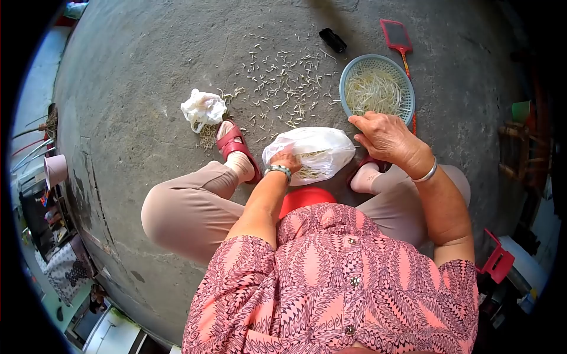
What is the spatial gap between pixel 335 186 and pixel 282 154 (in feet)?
0.95

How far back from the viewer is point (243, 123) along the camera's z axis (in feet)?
2.09

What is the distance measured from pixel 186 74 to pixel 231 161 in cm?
45.1

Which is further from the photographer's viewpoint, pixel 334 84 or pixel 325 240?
pixel 334 84

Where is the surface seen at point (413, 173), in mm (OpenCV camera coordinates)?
(193, 1, 235)

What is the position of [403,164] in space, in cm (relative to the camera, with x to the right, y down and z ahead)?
(17.6, -1.4, 24.0)

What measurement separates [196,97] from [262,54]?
29.1 cm

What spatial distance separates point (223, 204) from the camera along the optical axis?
1.094 feet

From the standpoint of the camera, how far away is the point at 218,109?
0.60 metres

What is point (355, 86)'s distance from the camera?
56.2cm

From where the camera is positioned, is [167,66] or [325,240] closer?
[325,240]

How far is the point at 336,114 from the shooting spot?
2.049 feet

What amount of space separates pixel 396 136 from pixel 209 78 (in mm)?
672

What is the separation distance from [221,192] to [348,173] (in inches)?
18.82

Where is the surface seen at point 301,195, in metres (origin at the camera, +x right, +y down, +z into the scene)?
(0.044, 0.083, 0.663)

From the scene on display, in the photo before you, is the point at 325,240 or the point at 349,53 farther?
the point at 349,53

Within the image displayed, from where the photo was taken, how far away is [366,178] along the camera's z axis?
0.58m

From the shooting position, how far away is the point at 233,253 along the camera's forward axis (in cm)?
21.3

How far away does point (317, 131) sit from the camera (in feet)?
1.91

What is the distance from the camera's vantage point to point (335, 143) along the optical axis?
58.5 cm

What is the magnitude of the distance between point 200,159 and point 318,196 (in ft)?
1.61
